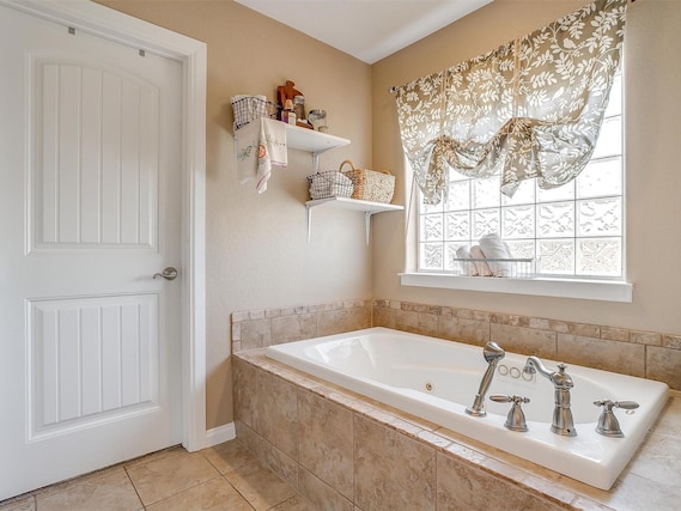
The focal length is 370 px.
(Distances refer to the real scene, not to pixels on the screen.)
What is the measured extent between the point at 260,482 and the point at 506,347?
1.46 metres

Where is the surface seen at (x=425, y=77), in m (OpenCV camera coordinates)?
(0.55, -1.17, 2.45)

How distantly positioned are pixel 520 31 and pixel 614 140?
2.54 ft

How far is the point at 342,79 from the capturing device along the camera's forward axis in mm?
2659

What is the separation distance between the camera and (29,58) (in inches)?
60.3

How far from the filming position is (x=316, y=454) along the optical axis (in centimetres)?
150

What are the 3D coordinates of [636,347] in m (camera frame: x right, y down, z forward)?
(1.31, 0.41, 1.71)

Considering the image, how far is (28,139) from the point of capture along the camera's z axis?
5.03ft

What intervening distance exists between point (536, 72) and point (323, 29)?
1.30 metres

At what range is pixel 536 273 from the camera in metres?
2.12

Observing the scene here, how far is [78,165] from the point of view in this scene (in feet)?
5.42

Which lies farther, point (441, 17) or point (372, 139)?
point (372, 139)

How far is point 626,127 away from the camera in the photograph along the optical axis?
1752 mm

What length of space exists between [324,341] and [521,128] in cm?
158

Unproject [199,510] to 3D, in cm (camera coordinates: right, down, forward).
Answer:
(-57, 104, 148)

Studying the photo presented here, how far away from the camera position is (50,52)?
62.0 inches

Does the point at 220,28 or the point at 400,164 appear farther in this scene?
the point at 400,164

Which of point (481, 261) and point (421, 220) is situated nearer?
point (481, 261)

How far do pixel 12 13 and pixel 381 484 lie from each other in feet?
7.69

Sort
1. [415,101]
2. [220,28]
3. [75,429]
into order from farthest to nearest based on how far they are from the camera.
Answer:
[415,101], [220,28], [75,429]

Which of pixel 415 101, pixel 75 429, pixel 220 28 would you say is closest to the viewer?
pixel 75 429

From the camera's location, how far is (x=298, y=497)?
158 cm

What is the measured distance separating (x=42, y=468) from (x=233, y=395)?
2.88ft
